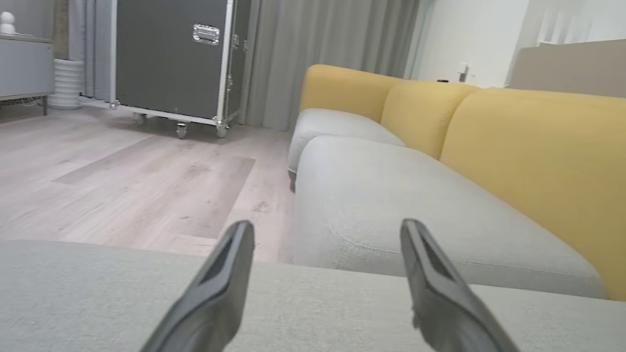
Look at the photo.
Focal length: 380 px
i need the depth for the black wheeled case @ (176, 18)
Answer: 7.9 ft
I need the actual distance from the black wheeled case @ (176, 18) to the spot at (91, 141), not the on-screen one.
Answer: 3.0 ft
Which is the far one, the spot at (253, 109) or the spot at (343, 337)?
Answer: the spot at (253, 109)
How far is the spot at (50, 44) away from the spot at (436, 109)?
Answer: 8.0 ft
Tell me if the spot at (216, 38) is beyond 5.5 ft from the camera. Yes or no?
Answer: yes
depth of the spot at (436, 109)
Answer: 5.9 ft
